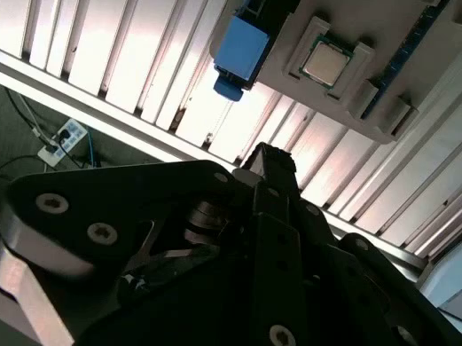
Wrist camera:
* **grip width for the blue block located at (244, 43) (centimeters):** 2.1
* **the blue block located at (244, 43) depth value (centimeters):** 18.2
